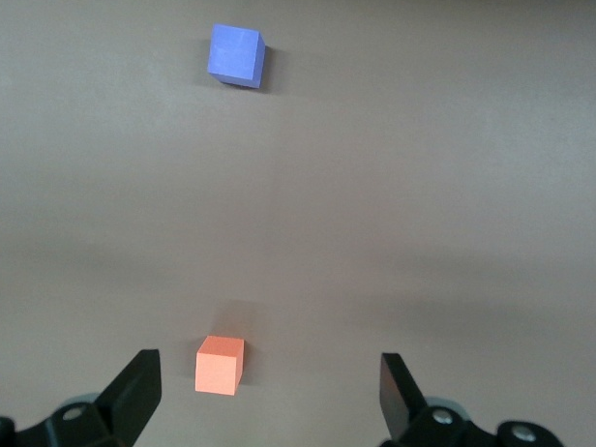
From this vantage point, how far off is pixel x=510, y=92? (Unit: cm) Leave out the unit.
52.5
Give the depth of pixel x=122, y=39 relative to the camera. (Unit: cm) Leave out the unit.
53.2
camera to pixel x=466, y=322 distance pls
(Unit: cm) Leave out the unit.
58.8
Give me the range from the camera to pixel x=132, y=312. (Unit: cm) Leave out the unit.
60.9
At what distance from the camera does pixel x=366, y=31 appear? (Unit: cm) Leave out the unit.
51.8
